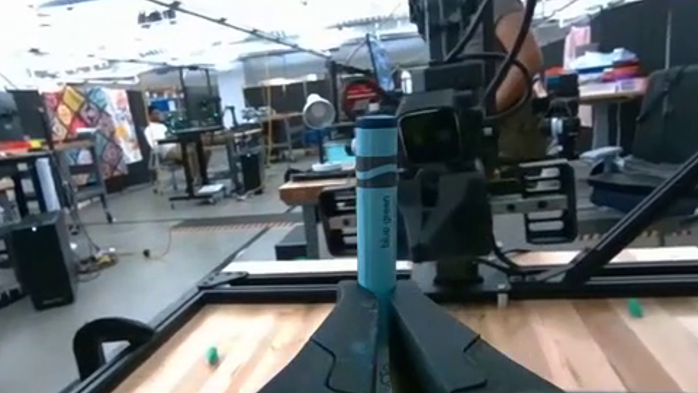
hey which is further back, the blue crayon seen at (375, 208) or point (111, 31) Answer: Point (111, 31)
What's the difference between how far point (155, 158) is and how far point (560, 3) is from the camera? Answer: Approx. 0.97 meters
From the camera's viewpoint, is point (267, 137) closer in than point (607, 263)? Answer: No
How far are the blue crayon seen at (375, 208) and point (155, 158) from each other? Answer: Approx. 6.07 meters
